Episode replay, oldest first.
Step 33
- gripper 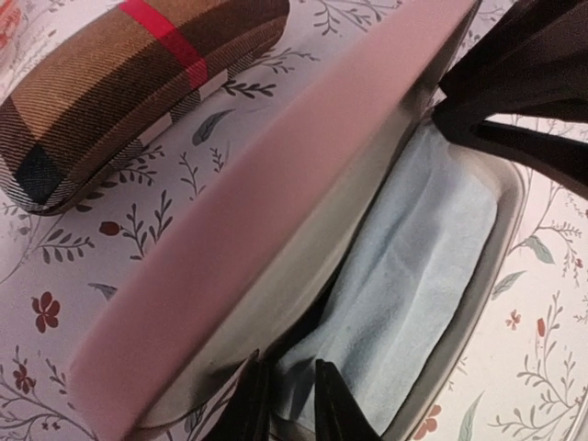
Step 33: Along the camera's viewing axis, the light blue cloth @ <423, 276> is 5 inches out.
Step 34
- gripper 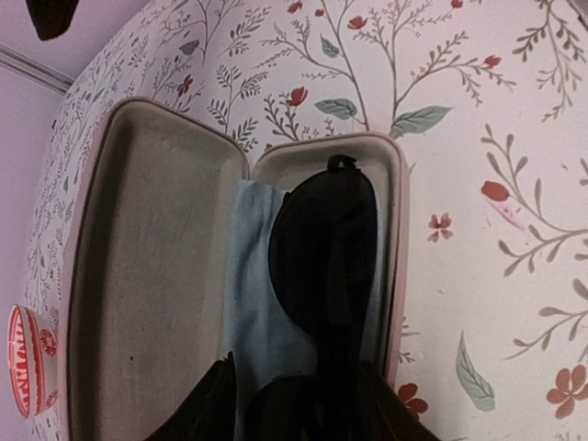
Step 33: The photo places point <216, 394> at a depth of 4 inches.
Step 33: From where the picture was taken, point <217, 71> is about 5 inches away.
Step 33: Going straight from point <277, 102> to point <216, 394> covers 5 inches.
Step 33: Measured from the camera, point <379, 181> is 5 inches away.
